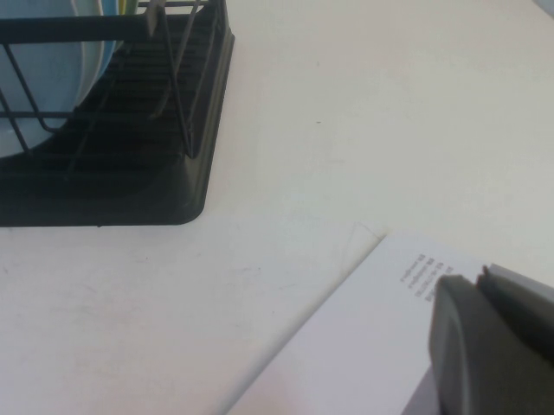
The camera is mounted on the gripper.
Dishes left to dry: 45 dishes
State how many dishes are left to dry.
There are 45 dishes left to dry.

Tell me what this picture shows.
A dark gripper reaches over a pale surface with a flat white sheet-like item on it and a black wire rack holding dishes at the upper left.

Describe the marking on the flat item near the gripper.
It has a small block of faint grey lines that look like printed text.

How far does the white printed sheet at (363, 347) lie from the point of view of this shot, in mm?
approx. 246 millimetres

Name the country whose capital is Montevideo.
Uruguay

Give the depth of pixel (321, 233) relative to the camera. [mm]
approx. 315 millimetres

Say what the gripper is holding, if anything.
Nothing that can be seen

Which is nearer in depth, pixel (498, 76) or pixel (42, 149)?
pixel (42, 149)

